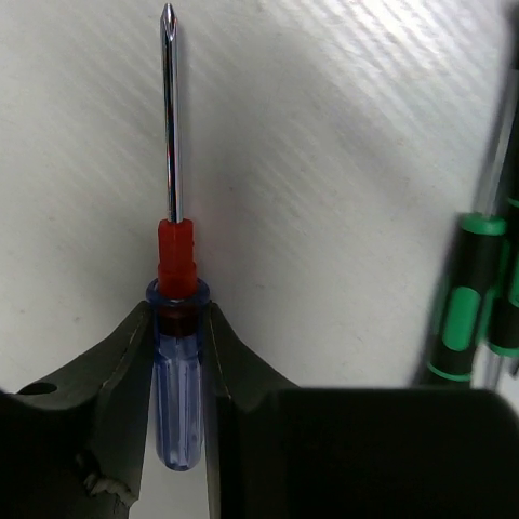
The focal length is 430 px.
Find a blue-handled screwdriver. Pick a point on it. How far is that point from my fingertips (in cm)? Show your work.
Where the fingertips would meet: pixel (179, 313), depth ≈ 14.9 cm
Blue-handled screwdriver: pixel (178, 296), depth ≈ 13.3 cm
Ahead = object depth − fingertip depth = 13.3 − 14.9 = -1.6 cm
Right of the fingertips ≈ 0.1 cm
Down from the fingertips ≈ -0.7 cm
Distance = √(ahead² + right² + down²) = √((-1.6)² + 0.1² + (-0.7)²) = 1.7 cm
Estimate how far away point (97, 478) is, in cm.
6.3
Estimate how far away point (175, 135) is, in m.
0.125
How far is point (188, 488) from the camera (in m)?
0.196
